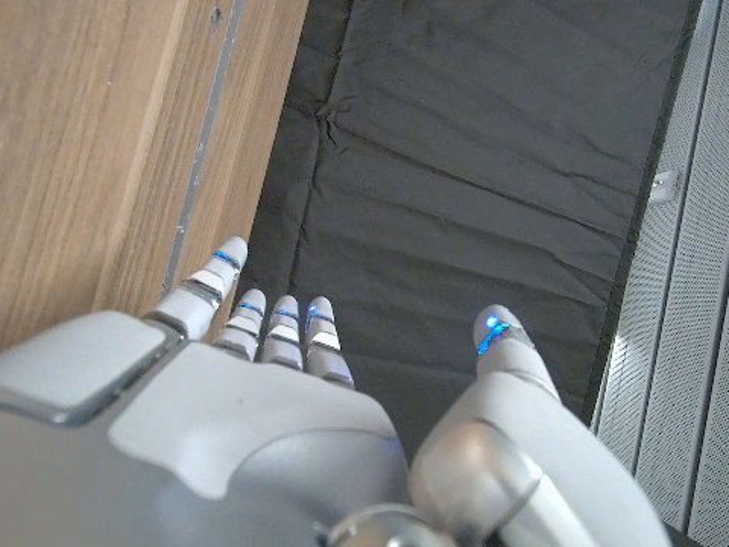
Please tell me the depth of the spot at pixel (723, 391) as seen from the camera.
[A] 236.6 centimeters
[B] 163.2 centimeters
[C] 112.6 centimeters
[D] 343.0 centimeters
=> C
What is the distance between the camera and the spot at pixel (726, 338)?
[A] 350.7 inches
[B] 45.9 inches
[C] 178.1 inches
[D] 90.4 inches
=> B
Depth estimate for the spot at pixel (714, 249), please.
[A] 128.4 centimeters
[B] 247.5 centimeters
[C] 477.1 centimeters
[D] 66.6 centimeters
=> A
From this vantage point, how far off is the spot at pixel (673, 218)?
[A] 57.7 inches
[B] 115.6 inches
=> A
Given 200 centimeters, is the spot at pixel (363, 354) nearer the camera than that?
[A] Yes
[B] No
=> A
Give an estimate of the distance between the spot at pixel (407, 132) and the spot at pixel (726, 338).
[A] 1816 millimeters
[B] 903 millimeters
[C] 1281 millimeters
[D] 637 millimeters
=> C
